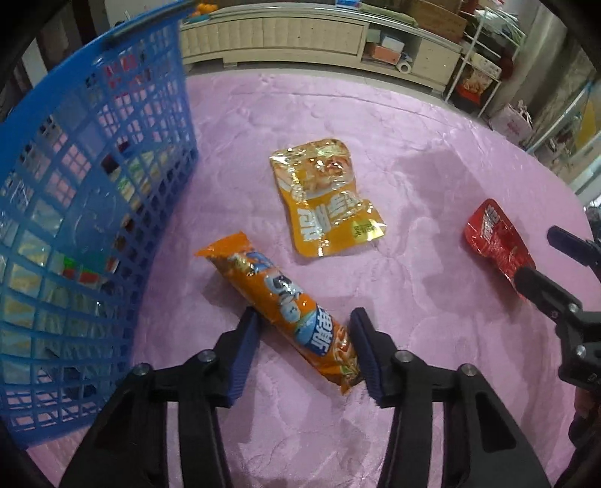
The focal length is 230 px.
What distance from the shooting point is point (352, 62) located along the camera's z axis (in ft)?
3.24

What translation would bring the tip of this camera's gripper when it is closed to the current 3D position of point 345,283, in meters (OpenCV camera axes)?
(0.025, -0.016, 0.004)

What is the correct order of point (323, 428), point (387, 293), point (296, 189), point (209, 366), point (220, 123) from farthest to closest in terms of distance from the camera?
point (220, 123)
point (296, 189)
point (387, 293)
point (323, 428)
point (209, 366)

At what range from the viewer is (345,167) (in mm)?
163

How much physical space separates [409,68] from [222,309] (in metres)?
1.56

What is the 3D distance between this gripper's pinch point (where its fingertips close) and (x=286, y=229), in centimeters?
5.2

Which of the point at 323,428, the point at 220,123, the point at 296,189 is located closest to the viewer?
the point at 323,428

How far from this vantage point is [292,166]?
0.530 feet

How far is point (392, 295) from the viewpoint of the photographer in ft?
0.44

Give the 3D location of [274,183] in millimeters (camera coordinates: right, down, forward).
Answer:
(-22, -49, 159)

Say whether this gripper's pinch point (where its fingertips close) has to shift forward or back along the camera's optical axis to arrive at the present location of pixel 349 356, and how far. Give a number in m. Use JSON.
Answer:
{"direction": "back", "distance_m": 0.033}

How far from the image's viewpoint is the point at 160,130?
101mm

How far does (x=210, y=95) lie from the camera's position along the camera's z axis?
208 mm

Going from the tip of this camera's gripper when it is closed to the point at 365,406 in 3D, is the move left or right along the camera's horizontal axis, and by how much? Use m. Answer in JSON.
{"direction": "right", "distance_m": 0.035}

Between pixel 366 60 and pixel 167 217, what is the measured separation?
1453mm

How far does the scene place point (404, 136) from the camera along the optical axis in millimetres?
193

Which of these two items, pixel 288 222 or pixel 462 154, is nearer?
pixel 288 222

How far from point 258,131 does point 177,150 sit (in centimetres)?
7.8

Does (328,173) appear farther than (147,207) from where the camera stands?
Yes

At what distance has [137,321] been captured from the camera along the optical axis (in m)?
0.12

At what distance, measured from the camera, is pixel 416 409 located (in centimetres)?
4.8

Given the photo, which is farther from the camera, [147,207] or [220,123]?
[220,123]

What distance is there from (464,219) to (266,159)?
0.17 meters

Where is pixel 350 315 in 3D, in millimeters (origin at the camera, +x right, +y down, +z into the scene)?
(24, 34, 116)

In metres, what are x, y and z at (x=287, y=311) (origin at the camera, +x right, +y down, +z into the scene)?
(-0.008, 0.027, 0.101)

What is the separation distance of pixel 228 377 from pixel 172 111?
0.15 meters

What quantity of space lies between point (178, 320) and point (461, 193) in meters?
0.25
